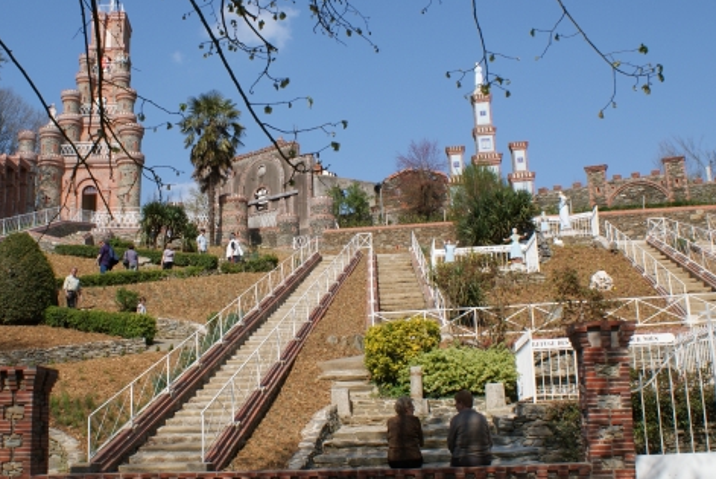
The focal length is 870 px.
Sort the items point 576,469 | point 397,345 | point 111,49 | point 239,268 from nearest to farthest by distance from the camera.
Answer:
point 576,469 → point 397,345 → point 239,268 → point 111,49

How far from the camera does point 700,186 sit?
49866 mm

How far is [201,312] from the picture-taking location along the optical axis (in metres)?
24.1

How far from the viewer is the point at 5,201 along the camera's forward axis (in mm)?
42478

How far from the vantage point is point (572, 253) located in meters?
29.7

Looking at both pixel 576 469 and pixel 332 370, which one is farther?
pixel 332 370

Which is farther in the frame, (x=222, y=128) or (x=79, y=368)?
(x=222, y=128)

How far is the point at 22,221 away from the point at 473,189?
21247 millimetres

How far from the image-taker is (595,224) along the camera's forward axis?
105 ft

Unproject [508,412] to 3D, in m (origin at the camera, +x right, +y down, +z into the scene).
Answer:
(2.31, 2.67, 13.69)

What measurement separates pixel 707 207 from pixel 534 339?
25.4 meters

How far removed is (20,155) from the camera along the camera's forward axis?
4428 cm

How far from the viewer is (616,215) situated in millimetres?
37719

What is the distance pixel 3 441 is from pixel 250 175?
176ft

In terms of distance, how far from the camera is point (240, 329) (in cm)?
2020

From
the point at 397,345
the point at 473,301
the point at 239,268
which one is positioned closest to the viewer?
the point at 397,345

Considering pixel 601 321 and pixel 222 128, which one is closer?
pixel 601 321

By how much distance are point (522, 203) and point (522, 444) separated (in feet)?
65.6

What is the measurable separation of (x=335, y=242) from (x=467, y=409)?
100ft

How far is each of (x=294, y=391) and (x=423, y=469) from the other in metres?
8.09

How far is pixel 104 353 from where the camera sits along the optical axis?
20.2m

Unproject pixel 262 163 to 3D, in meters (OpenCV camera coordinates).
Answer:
(-6.89, -5.45, 62.18)

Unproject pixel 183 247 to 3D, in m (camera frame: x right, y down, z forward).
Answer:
(-7.64, 0.33, 37.66)
